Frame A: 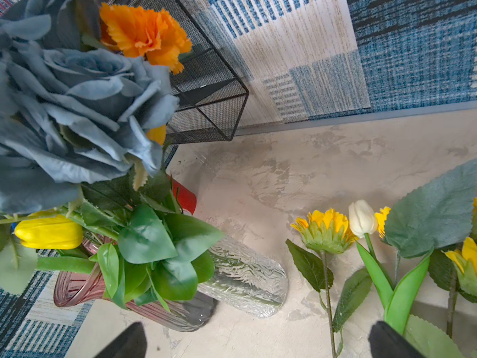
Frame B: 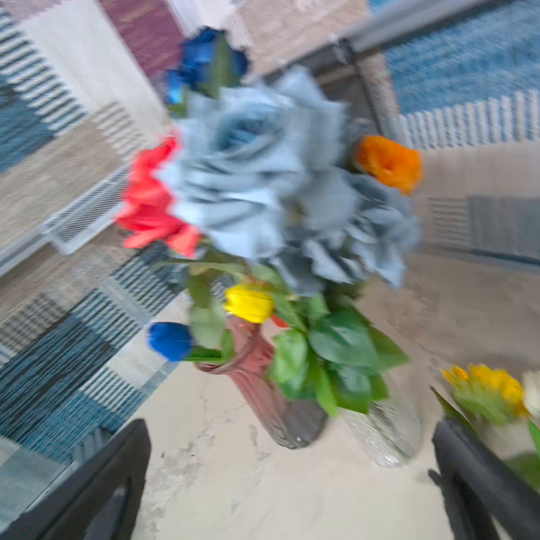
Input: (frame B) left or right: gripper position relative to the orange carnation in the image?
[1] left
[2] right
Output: 1
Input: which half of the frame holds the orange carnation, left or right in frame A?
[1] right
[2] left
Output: 2
